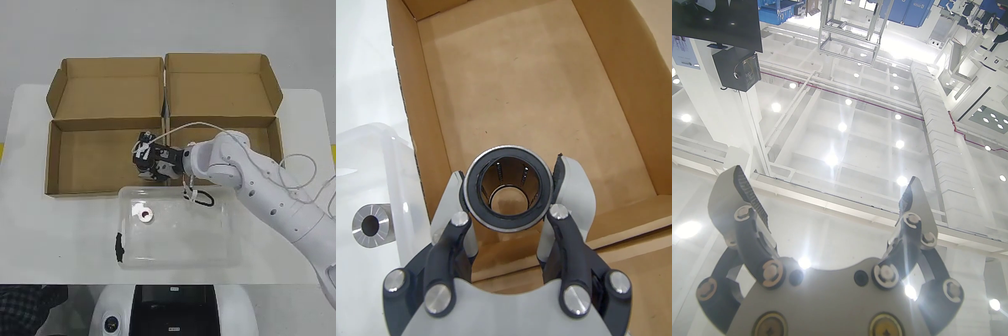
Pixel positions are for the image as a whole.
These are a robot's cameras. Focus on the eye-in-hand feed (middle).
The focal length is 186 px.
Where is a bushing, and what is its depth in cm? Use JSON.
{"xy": [372, 225], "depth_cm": 15.7}
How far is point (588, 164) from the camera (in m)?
0.191
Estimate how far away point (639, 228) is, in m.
0.121
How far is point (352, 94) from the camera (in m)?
0.233
